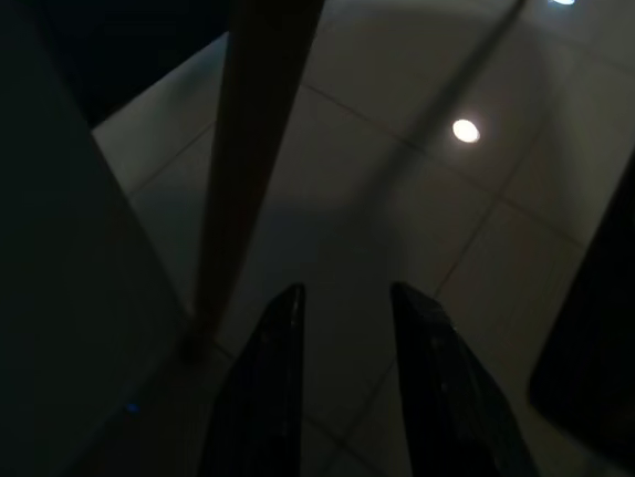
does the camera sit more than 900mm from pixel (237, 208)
No.
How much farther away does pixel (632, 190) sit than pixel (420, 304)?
827mm.
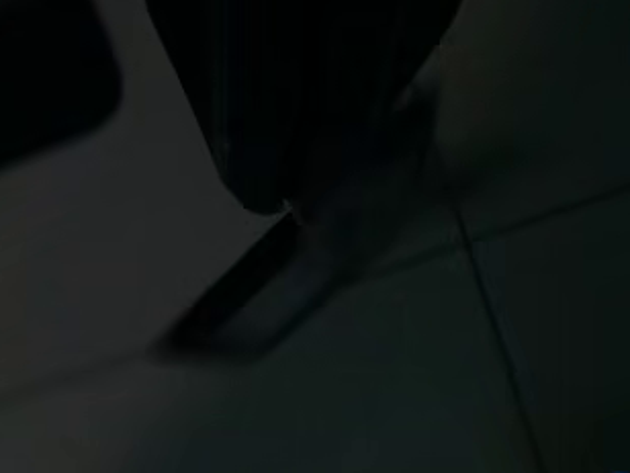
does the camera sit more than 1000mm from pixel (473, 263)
No.
